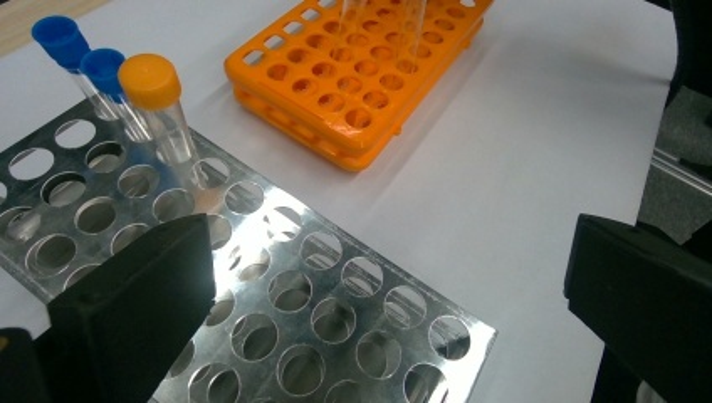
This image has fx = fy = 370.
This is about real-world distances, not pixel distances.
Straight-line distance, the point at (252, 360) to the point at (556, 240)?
Close to 23.5 cm.
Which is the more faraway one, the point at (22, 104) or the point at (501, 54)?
The point at (501, 54) is deeper.
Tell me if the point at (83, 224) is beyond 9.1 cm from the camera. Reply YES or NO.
YES
